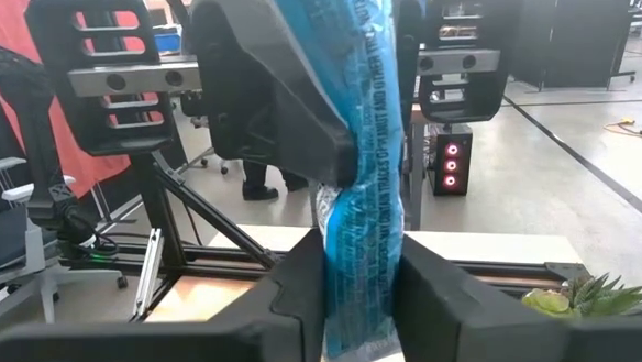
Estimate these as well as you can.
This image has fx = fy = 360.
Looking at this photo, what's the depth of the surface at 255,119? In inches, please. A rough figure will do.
It's 5 inches away.
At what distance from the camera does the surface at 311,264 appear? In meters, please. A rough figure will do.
Somewhere near 0.08 meters.
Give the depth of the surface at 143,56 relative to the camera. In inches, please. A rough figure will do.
That's 6 inches.
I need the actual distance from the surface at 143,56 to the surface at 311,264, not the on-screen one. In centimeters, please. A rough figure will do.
About 11 centimeters, straight-line.
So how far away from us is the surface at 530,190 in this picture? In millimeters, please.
I'd say 2538 millimeters.
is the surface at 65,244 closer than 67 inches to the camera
yes
